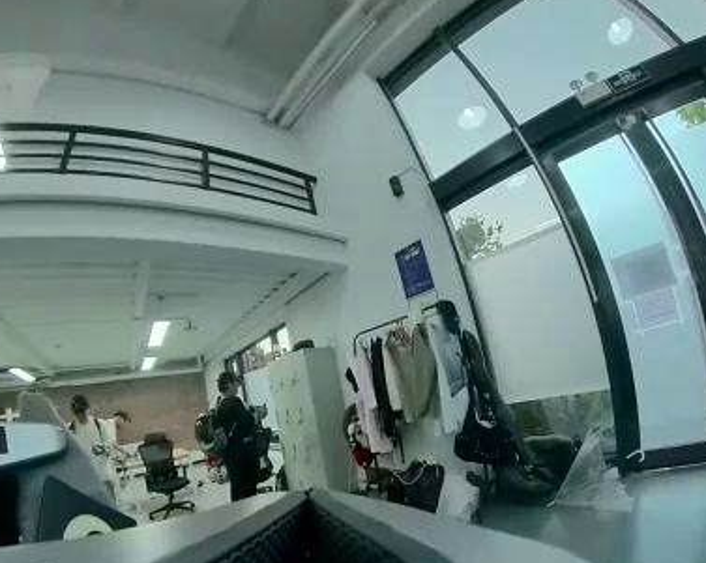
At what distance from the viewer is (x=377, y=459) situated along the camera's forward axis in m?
2.338

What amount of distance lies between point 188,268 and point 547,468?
12.530 ft

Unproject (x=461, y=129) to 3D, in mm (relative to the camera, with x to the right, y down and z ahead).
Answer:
(1095, -1540, 2785)

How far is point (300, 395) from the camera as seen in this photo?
2.905m

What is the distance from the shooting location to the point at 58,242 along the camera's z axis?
138.3cm

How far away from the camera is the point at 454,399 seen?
1.817m

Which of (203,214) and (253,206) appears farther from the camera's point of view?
(253,206)

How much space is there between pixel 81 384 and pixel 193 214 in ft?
17.523

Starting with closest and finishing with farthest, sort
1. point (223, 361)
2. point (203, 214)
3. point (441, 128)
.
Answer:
point (203, 214) → point (441, 128) → point (223, 361)

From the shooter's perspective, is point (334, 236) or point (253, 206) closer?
point (253, 206)

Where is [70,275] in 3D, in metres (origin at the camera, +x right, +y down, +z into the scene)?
(-2.820, -0.234, 2.086)

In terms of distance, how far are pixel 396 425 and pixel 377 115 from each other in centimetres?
334.4

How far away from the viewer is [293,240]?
281.5cm

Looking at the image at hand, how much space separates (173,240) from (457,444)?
2.564 metres

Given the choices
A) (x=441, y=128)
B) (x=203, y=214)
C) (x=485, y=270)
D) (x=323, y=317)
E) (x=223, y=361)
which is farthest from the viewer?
(x=223, y=361)

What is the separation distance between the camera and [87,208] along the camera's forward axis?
5.110ft

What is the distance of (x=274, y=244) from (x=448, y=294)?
1629mm

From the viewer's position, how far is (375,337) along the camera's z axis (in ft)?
8.437

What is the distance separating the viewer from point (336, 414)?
9.417 feet

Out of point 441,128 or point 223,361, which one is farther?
point 223,361

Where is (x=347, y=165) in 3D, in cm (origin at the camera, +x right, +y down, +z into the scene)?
(-4.5, -139.7, 343.6)

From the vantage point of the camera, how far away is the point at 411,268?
2.685m

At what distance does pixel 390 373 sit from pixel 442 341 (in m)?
0.506
